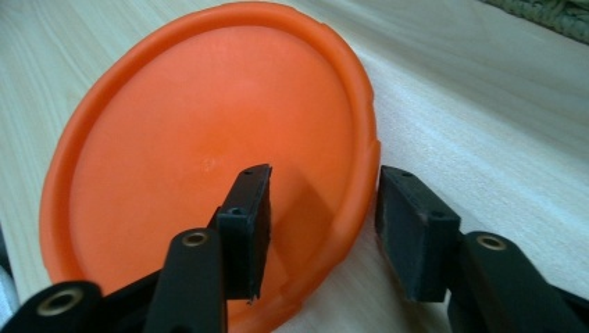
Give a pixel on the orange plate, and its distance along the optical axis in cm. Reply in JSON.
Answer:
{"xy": [181, 151], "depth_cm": 14.2}

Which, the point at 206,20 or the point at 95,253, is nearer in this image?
the point at 95,253

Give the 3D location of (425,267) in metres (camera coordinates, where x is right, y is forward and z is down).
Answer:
(0.030, 0.068, 0.023)

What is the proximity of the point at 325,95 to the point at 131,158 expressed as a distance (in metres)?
0.10

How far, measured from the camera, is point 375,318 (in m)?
0.10

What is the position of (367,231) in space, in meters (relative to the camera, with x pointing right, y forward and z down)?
(0.027, 0.111, 0.024)

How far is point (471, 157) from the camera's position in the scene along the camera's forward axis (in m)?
0.11

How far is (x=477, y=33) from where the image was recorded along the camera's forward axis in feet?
0.41

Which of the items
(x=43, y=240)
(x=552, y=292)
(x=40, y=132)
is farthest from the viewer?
(x=40, y=132)

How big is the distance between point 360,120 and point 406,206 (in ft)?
0.13

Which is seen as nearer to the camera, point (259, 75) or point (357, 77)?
point (357, 77)

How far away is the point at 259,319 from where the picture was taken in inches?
3.62

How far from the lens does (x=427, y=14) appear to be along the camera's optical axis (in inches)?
5.39

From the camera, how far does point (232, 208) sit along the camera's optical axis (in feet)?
0.23

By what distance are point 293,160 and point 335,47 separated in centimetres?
4.7

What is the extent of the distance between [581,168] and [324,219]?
0.09 m

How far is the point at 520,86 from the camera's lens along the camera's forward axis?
0.11m

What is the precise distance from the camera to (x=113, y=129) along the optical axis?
151 mm
